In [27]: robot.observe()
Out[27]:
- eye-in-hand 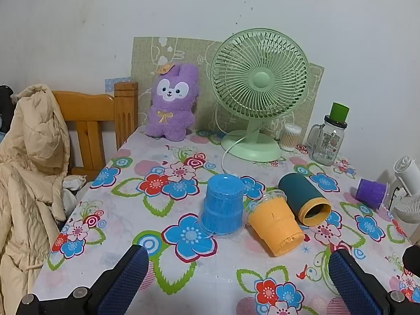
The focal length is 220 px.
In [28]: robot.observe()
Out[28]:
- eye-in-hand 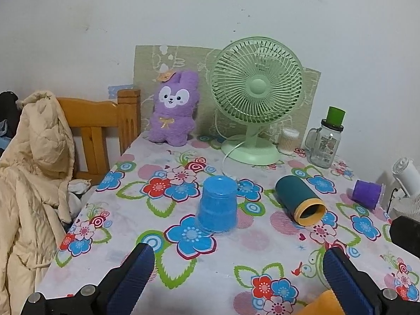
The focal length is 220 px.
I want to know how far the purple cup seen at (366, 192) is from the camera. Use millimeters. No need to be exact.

It's about 470 millimetres away.

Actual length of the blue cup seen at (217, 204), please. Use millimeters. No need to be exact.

91 millimetres end to end.

